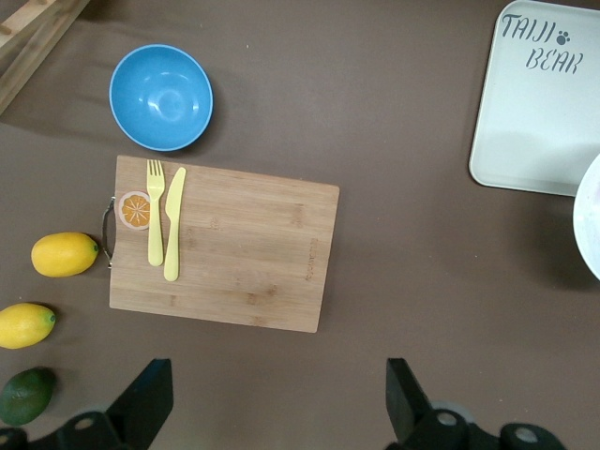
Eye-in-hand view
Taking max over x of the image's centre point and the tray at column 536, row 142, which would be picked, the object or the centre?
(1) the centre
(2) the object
2
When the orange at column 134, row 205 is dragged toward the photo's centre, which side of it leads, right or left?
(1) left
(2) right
2
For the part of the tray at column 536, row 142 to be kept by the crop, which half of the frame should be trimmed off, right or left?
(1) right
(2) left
2
